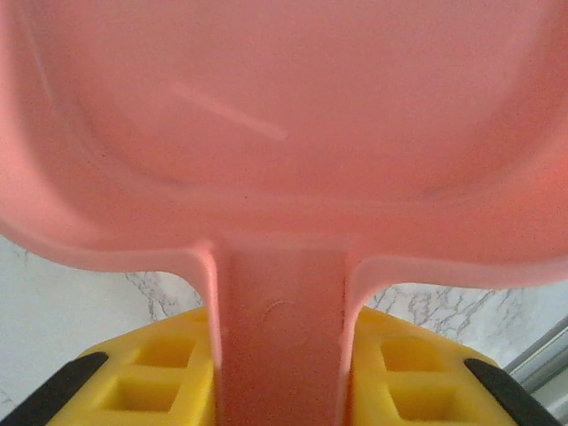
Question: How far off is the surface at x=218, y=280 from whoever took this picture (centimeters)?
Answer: In this image, the depth of the surface at x=218, y=280 is roughly 6.3 centimeters.

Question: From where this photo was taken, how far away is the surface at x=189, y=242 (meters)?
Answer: The camera sees the surface at x=189, y=242 at a depth of 0.064 meters.

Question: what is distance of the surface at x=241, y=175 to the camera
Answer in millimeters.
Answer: The surface at x=241, y=175 has a depth from the camera of 88 millimeters.

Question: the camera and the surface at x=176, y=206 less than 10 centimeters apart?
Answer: Yes.

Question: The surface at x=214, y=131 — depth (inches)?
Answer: The camera is separated from the surface at x=214, y=131 by 3.4 inches.

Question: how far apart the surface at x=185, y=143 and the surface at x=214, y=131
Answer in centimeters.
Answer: From the surface at x=185, y=143 to the surface at x=214, y=131 it is 0.8 centimeters.

